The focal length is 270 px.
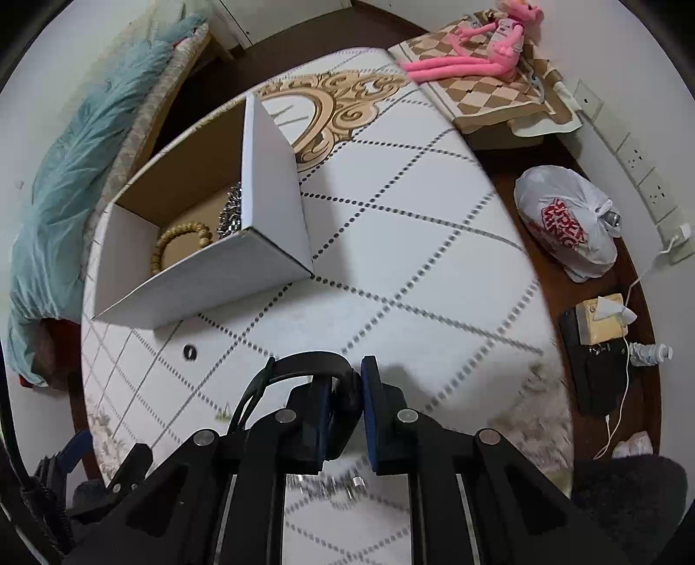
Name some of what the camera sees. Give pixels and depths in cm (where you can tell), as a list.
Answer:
- white cardboard box (208, 273): 13.2 cm
- beaded bracelet (180, 239)
- dark ring (190, 351)
- white plastic bag (569, 230): 34.9 cm
- black watch (313, 370): 10.2 cm
- pink plush toy (506, 52)

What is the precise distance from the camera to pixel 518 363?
121 millimetres

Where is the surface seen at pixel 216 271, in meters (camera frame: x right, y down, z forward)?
(-0.070, -0.013, 0.134)

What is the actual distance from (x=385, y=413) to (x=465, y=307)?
86 millimetres

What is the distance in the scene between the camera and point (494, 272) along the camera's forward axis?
0.446 feet

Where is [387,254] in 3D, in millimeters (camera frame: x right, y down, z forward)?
(25, -24, 157)

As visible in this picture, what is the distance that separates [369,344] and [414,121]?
0.172m

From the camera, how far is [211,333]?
183mm

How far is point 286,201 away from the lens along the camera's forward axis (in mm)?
152

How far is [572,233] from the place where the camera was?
0.348m

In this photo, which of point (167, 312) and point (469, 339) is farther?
point (167, 312)

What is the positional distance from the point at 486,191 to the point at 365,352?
12.7 centimetres

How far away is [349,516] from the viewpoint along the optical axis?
0.413 feet

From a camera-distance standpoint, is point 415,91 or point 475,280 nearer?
point 475,280

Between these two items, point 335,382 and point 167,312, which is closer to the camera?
point 335,382

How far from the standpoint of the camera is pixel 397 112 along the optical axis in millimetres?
181

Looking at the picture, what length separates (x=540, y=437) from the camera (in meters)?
0.106

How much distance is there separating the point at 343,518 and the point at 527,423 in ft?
0.409
